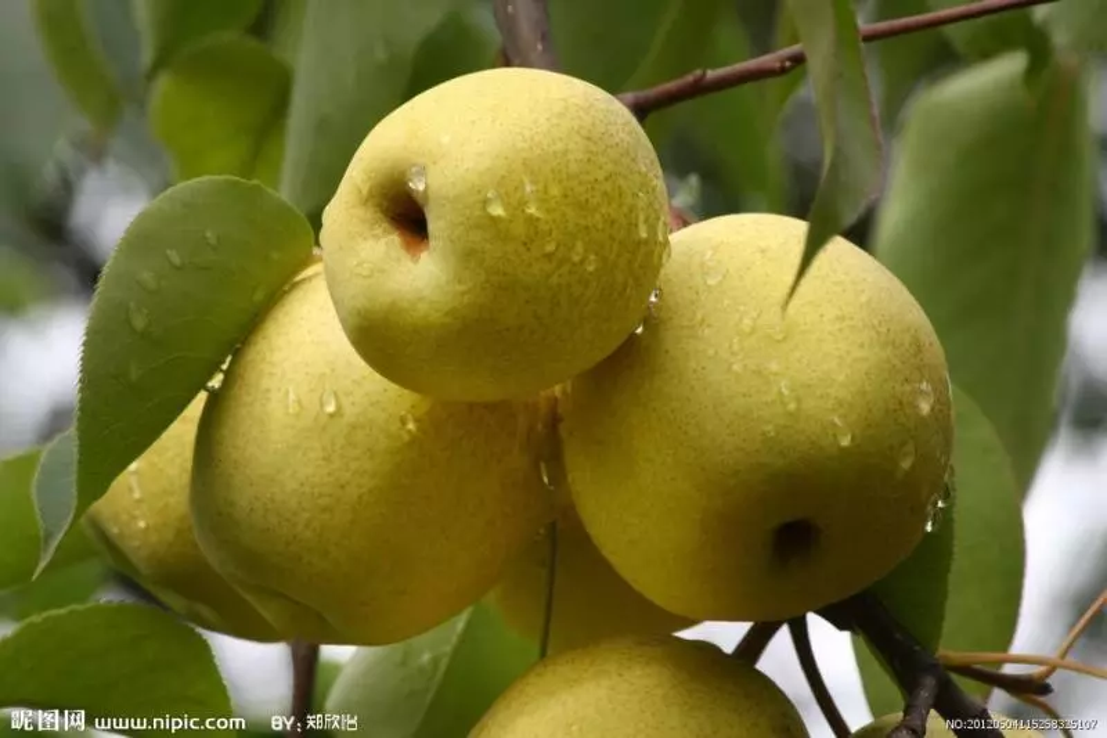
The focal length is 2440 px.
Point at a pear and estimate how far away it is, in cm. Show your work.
Position in the image: (761, 428)
Edge pixels: (659, 603), (866, 254)
Size in the image = sqrt((866 - 659)^2 + (603 - 254)^2) = 406 px
True size ≈ 7.7 cm
Depth = focal length * true size / size in the image = 2440 * 7.7 / 406 = 46.3 cm
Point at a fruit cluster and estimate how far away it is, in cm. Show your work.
Position in the image: (545, 416)
Edge pixels: (96, 506), (947, 402)
Size in the image = sqrt((947 - 96)^2 + (506 - 402)^2) = 857 px
True size ≈ 16.6 cm
Depth = focal length * true size / size in the image = 2440 * 16.6 / 857 = 47.3 cm
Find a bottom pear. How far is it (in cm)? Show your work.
Position in the image: (644, 694)
Edge pixels: (500, 697), (785, 697)
Size in the image = 785 - 500 = 285 px
True size ≈ 5.6 cm
Depth = focal length * true size / size in the image = 2440 * 5.6 / 285 = 47.9 cm
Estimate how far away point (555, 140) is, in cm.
45.7
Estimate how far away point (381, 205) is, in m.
0.47
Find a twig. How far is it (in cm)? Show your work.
Position in the image: (550, 587)
Edge pixels: (543, 658), (554, 521)
Size in the image = sqrt((554 - 543)^2 + (658 - 521)^2) = 137 px
True size ≈ 2.9 cm
Depth = focal length * true size / size in the image = 2440 * 2.9 / 137 = 51.6 cm
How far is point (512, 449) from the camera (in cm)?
49.4
